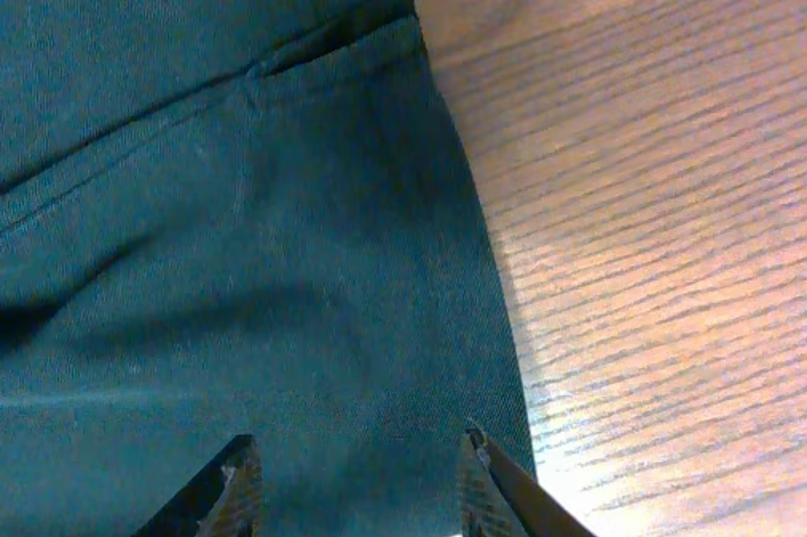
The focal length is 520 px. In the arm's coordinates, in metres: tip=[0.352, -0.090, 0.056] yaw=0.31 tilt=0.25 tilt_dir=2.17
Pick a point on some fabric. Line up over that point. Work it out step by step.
Fabric: pixel (174, 268)
Spot straight below the gripper: (372, 357)
Error right in the image ≈ -0.061 m
Error up in the image ≈ 0.026 m
Image right, in the arm's axes = (cos(yaw), sin(yaw)) = (cos(0.31), sin(0.31)) = (0.952, 0.305)
Image up, in the arm's axes = (-sin(yaw), cos(yaw)) = (-0.305, 0.952)
Move = error right × image right + error up × image up = -0.061 × (0.952, 0.305) + 0.026 × (-0.305, 0.952) = (-0.066, 0.006) m
Goal = tip + move = (0.352, -0.090) + (-0.066, 0.006) = (0.286, -0.084) m
Distance to move = √((-0.066)² + 0.006²) = 0.066 m
Already lined up (within 0.02 m)? 0.066 ≥ 0.02, so no
